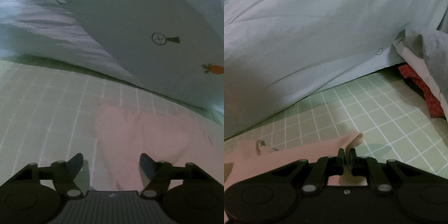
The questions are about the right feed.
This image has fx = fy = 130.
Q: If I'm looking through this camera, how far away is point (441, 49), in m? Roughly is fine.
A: 0.15m.
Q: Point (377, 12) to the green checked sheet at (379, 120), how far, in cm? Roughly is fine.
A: 25cm.
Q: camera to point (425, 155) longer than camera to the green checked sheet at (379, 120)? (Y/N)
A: N.
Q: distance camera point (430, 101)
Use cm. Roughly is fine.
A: 23cm.
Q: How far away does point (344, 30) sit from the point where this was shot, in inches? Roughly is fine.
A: 9in.
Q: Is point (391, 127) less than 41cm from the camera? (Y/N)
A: Y.
